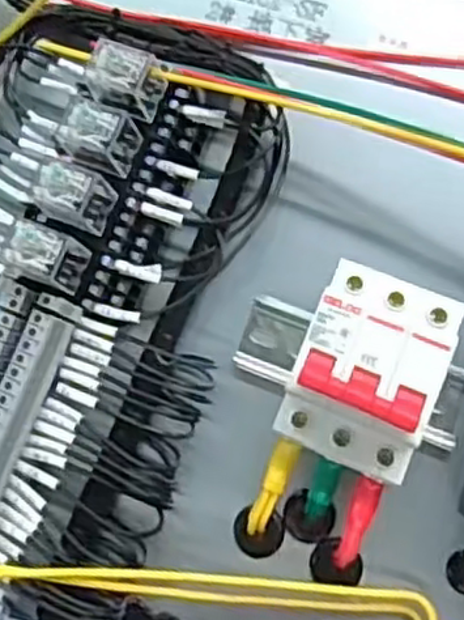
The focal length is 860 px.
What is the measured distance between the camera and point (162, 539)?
16.07 inches

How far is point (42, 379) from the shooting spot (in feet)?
1.250

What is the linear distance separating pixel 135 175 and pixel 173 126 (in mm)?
32

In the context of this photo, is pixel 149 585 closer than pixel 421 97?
Yes

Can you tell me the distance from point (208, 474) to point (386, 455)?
98 mm

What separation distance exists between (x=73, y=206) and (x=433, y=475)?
0.199 meters

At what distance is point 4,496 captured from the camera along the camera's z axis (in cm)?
38.1

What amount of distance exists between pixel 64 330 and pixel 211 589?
0.127 meters

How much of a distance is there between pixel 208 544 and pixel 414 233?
0.175 m

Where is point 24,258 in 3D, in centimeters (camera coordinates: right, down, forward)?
(-8.9, -2.2, 36.3)

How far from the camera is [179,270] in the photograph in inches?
16.21

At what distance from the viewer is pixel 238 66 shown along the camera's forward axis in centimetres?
41.3

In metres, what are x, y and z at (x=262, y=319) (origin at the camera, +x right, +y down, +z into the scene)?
(0.014, 0.004, 0.414)

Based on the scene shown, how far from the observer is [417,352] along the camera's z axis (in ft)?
1.112

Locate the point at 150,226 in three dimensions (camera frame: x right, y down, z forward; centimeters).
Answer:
(-3.9, -4.0, 40.9)

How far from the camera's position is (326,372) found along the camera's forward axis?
1.112ft

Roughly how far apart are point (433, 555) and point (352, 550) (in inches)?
1.65

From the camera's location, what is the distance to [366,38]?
1.413ft

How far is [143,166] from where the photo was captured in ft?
1.319
